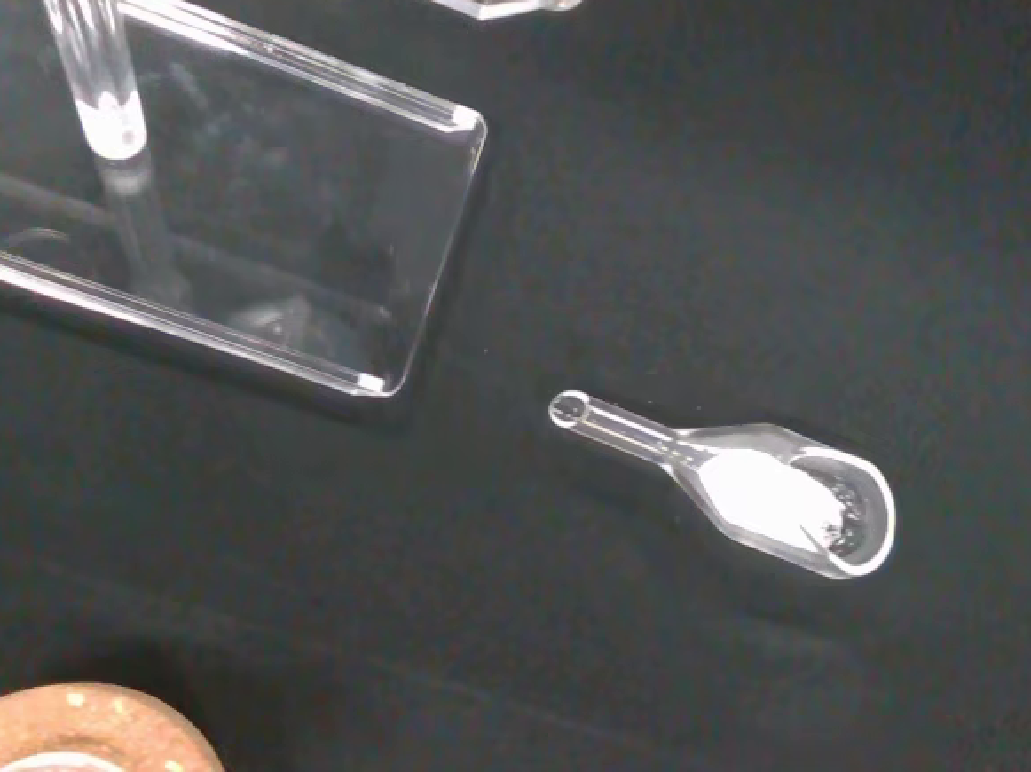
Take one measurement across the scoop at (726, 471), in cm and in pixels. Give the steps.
Actual size ≈ 10.8 cm
Edges: (550, 401), (895, 539)
Apparent size = √((895 - 550)² + (539 - 401)²) = 372 px
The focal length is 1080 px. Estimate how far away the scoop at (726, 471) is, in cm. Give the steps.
Depth = focal length × actual size / apparent size = 1080 × 10.8 / 372 = 31.4 cm
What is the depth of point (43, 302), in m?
0.302
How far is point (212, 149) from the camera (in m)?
0.322
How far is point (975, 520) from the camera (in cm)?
34.2
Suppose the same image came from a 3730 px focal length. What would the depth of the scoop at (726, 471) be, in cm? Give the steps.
Depth = focal length × actual size / apparent size = 3730 × 10.8 / 372 = 108.3 cm
